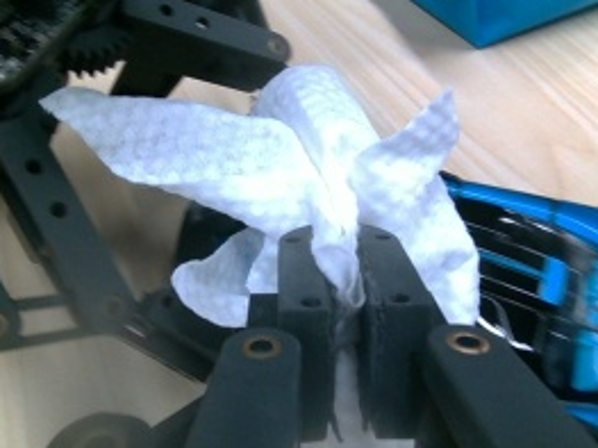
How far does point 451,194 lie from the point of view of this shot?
Roughly 13.3 cm.
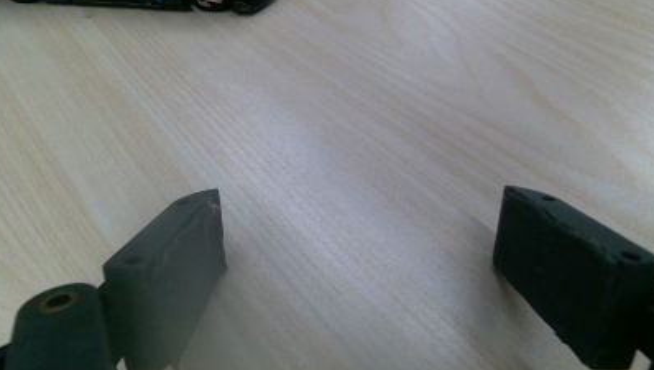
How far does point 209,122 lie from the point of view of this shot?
Roughly 12.9 cm.
